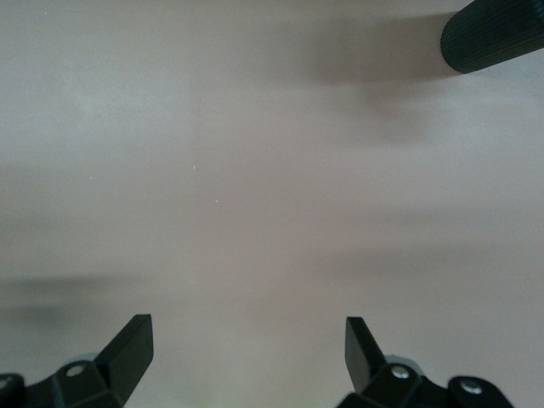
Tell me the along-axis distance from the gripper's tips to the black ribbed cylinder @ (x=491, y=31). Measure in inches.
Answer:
9.9 inches
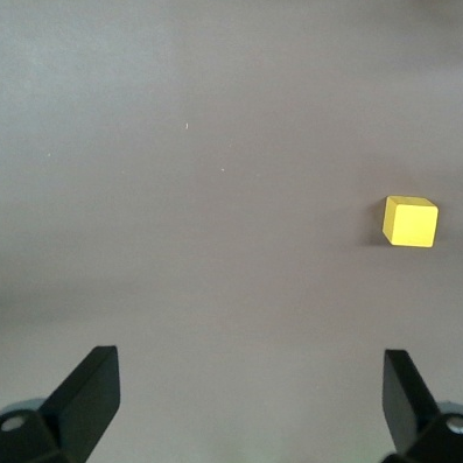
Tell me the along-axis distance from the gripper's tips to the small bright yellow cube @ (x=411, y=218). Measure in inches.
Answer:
13.5 inches
